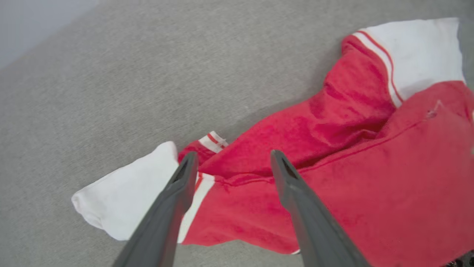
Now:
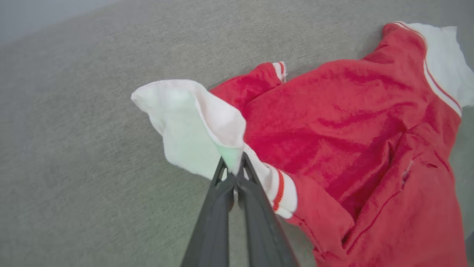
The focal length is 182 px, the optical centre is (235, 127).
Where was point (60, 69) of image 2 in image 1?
[117, 43]
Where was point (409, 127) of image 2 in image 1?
moved
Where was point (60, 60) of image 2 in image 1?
[116, 34]
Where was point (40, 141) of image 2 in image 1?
[110, 105]
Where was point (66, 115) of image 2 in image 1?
[128, 82]
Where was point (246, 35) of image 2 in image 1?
out of view
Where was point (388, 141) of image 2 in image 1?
moved
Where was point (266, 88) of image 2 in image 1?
moved
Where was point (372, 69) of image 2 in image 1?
moved
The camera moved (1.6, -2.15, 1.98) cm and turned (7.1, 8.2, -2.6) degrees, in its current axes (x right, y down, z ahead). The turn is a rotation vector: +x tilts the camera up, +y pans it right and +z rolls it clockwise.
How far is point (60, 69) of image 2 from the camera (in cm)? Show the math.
In image 1: (117, 43)
Lens distortion: too large to triangulate
Depth ≈ 17.5 cm
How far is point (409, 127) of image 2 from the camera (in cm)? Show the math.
In image 1: it moved, so can't triangulate
Depth ≈ 18.7 cm
